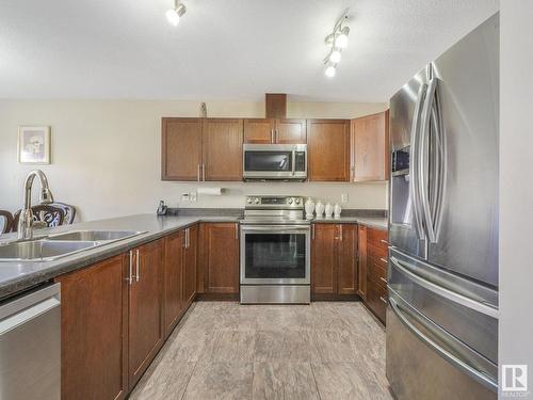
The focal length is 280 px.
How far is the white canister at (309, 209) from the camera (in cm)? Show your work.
Opposite edges: (310, 197), (308, 219)
Physical size ~ 28.0 cm
Size in pixels = sqrt((310 - 308)**2 + (219 - 197)**2) = 22 px
Depth = focal length * physical size / size in pixels = 280 * 28.0 / 22 = 356.4 cm
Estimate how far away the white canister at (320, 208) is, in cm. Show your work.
Opposite edges: (319, 200), (319, 218)
Physical size ~ 21.9 cm
Size in pixels = 218 - 200 = 18 px
Depth = focal length * physical size / size in pixels = 280 * 21.9 / 18 = 340.7 cm
